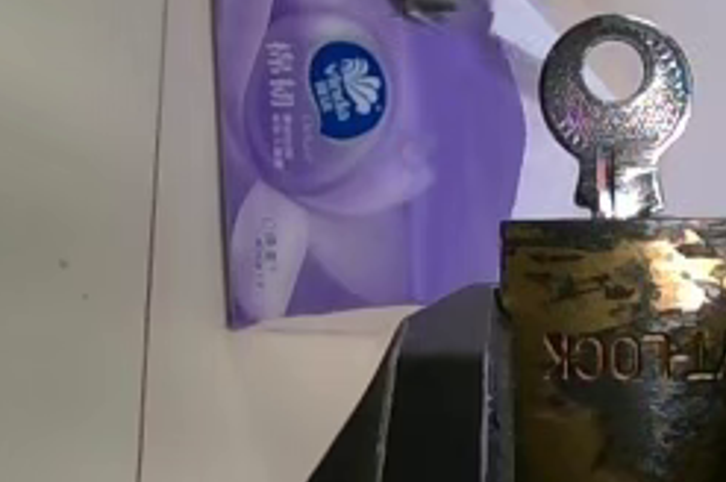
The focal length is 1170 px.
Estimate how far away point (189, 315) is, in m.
0.316
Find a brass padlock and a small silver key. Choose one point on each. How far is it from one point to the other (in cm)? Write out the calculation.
Brass padlock: pixel (648, 351), depth ≈ 9.5 cm
Small silver key: pixel (618, 107), depth ≈ 10.0 cm
Gap in the image plane ≈ 2.1 cm
Depth gap = 10.0 − 9.5 = 0.5 cm
Distance = √(gap in the image plane² + depth gap²) = √(2.1² + 0.5²) = 2.2 cm
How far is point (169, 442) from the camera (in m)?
0.298
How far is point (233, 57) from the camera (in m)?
0.338
